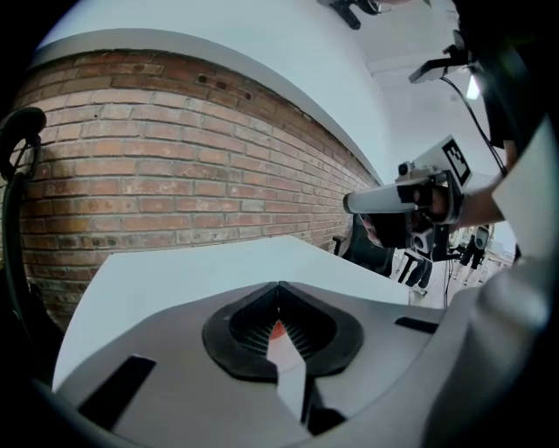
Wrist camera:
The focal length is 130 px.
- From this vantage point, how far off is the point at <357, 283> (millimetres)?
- 328 mm
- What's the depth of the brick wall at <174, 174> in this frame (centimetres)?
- 33.7 cm
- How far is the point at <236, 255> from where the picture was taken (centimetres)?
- 43.1 cm
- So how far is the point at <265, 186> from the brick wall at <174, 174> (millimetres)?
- 353 mm
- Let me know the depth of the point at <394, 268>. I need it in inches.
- 69.5 in
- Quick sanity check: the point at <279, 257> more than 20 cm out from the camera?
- Yes
